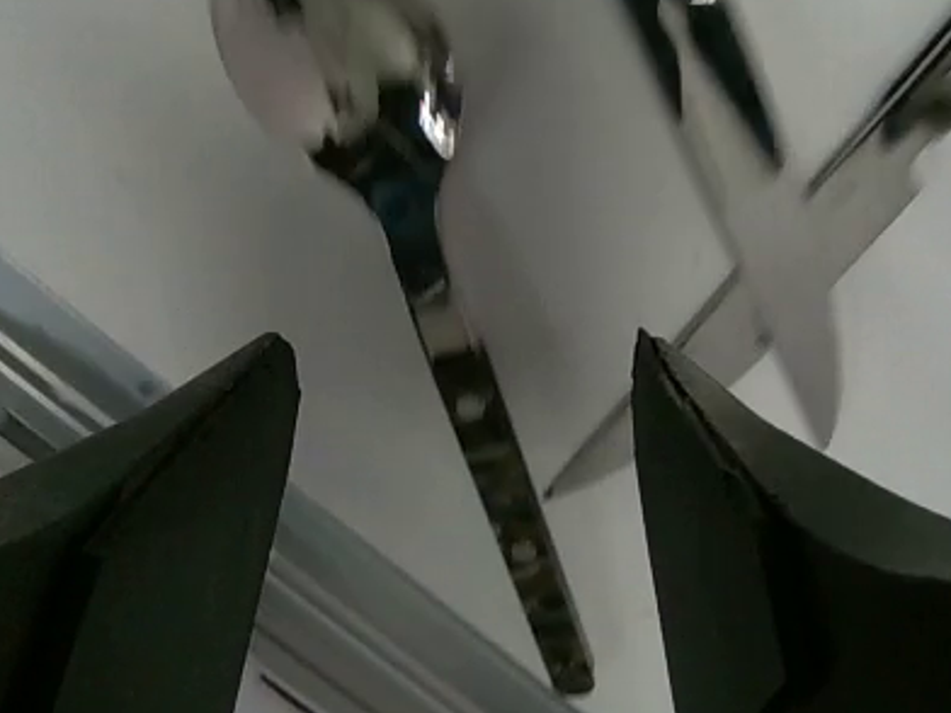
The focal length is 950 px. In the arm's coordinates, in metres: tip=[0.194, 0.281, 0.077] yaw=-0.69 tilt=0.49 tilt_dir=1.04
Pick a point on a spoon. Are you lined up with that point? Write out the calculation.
Spoon: at (338, 59)
Spot straight below the gripper: (497, 218)
Gap right in the image ≈ -0.031 m
Gap up in the image ≈ 0.034 m
Image right, in the arm's axes = (cos(yaw), sin(yaw)) = (cos(-0.69), sin(-0.69)) = (0.771, -0.637)
Image up, in the arm's axes = (-sin(yaw), cos(yaw)) = (0.637, 0.771)
Move = gap right × image right + gap up × image up = -0.031 × (0.771, -0.637) + 0.034 × (0.637, 0.771) = (-0.002, 0.046) m
New position = tip + move = (0.194, 0.281) + (-0.002, 0.046) = (0.192, 0.327) m
Length of the move = √((-0.002)² + 0.046²) = 0.046 m
Lined up (within 0.02 m)? 0.046 ≥ 0.02, so no
